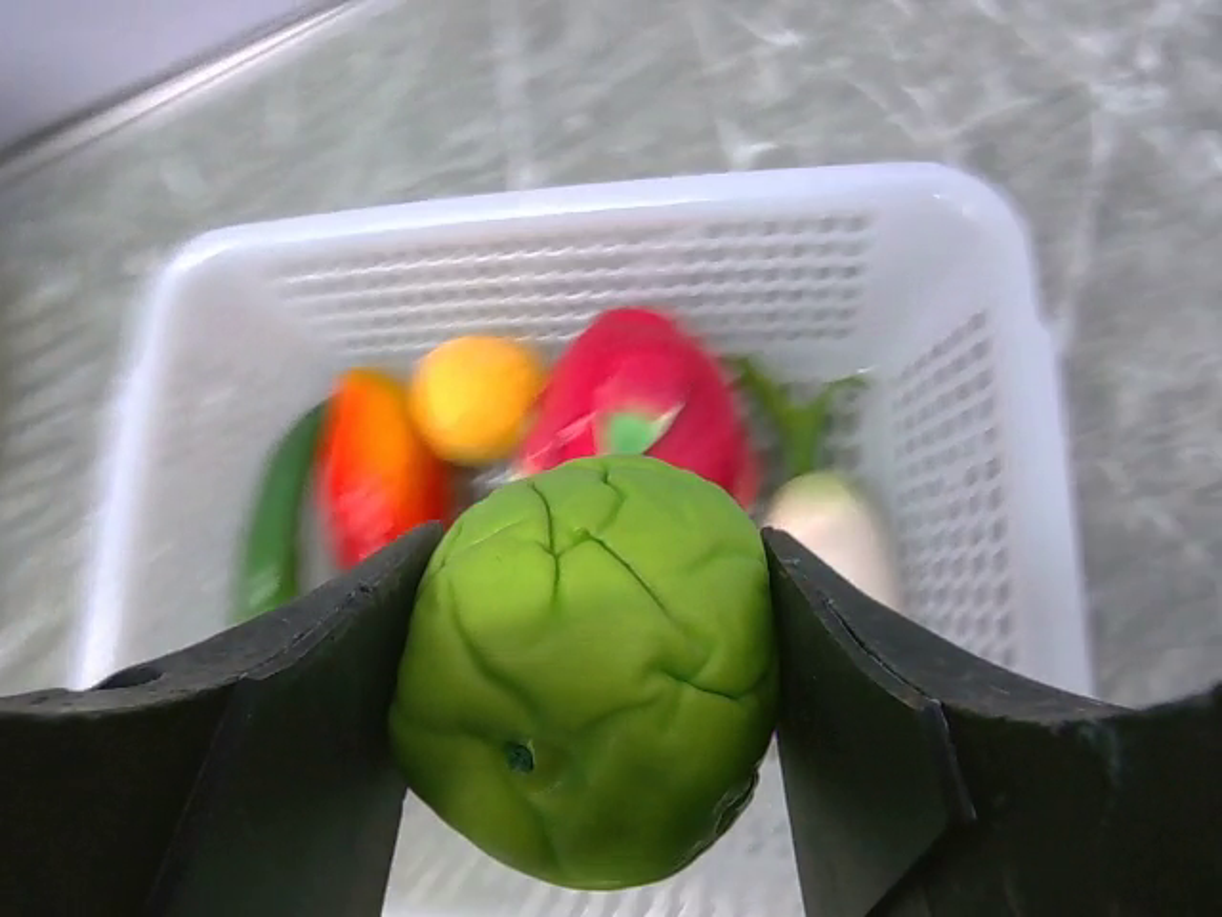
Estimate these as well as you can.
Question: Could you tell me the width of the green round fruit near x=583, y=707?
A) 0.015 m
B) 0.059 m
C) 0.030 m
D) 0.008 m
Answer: B) 0.059 m

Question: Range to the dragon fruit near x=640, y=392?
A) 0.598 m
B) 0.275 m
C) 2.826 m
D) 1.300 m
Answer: B) 0.275 m

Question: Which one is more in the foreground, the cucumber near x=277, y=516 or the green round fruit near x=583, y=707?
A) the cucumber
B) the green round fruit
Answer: B) the green round fruit

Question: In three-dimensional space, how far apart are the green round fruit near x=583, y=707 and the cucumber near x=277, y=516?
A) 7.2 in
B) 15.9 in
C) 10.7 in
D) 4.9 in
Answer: C) 10.7 in

